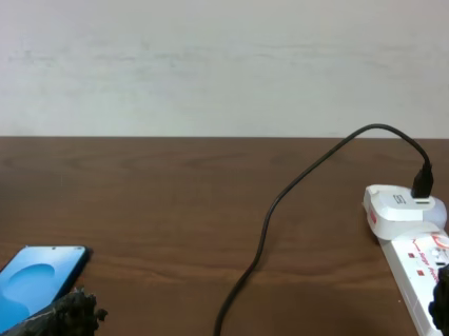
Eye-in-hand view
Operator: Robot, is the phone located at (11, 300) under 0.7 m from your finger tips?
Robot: Yes
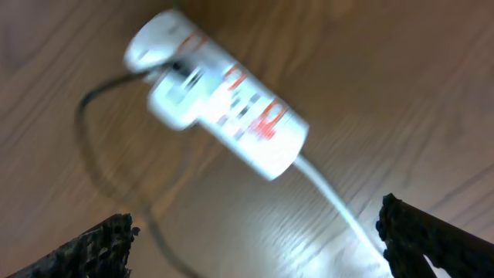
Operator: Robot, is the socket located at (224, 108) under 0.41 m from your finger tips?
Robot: Yes
